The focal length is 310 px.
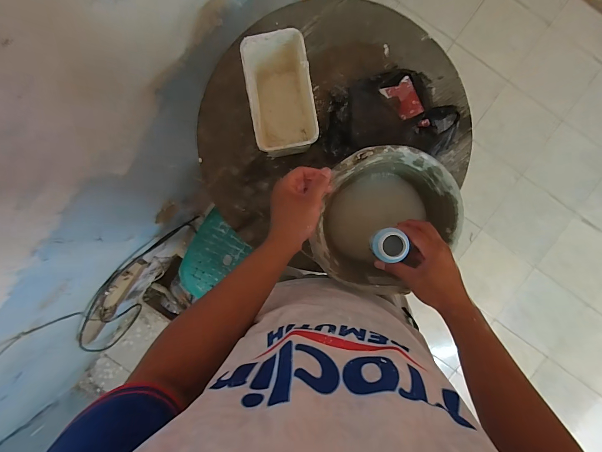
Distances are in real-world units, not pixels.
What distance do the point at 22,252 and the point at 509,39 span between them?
2.028 meters

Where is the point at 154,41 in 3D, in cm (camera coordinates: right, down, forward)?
(-25.7, -32.4, 53.5)

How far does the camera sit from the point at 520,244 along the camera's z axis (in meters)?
1.480

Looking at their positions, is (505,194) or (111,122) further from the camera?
(505,194)

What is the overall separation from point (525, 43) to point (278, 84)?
151.9 cm

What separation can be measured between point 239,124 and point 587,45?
5.869 feet

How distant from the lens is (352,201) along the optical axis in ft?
2.010

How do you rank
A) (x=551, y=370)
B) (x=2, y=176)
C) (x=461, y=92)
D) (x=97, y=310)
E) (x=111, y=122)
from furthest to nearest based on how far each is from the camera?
(x=551, y=370) → (x=97, y=310) → (x=461, y=92) → (x=111, y=122) → (x=2, y=176)

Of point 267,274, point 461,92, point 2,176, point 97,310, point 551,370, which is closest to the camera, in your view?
point 267,274

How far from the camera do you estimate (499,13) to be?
1485 millimetres

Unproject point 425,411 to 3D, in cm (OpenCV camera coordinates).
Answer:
(9.7, 14.5, 24.2)

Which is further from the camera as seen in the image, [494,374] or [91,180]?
[91,180]

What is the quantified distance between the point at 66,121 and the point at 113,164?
0.160 metres

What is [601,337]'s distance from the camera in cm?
148.7

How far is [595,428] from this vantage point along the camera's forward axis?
1.501 metres

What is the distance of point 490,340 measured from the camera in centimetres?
41.6

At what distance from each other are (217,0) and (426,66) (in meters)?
0.457

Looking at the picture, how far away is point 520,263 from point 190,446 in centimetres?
169.1

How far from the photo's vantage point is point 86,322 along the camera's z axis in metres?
0.983

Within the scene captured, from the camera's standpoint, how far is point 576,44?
1463 millimetres

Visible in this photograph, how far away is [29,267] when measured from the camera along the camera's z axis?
1.993ft

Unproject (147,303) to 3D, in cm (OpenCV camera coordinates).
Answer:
(-74.1, 37.2, 146.5)
